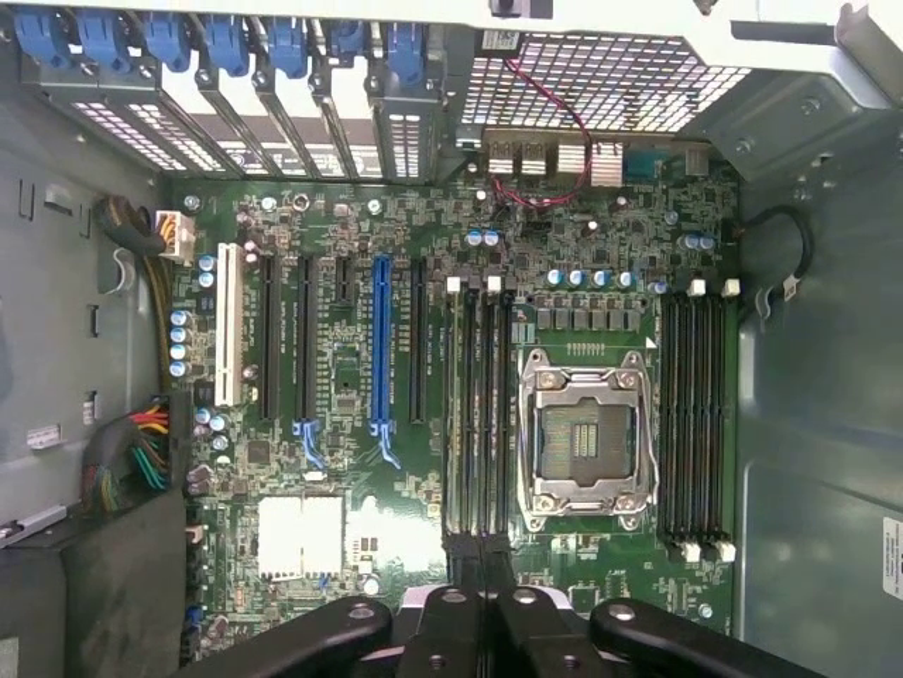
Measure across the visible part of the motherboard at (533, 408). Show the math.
True size ≈ 30.4 cm
Opposite edges: (196, 418), (734, 403)
Apparent size = √((734 − 196)² + (418 − 403)²) = 538 px
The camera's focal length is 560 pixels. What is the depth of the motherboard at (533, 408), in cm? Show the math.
Distance = focal length × true size ÷ apparent size = 560 × 30.4 ÷ 538 = 31.6 cm
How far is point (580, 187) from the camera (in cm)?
30.6
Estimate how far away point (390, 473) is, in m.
0.312
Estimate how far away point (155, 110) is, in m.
0.219
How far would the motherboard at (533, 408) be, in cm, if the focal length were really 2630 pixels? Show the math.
Distance = focal length × true size ÷ apparent size = 2630 × 30.4 ÷ 538 = 148.6 cm
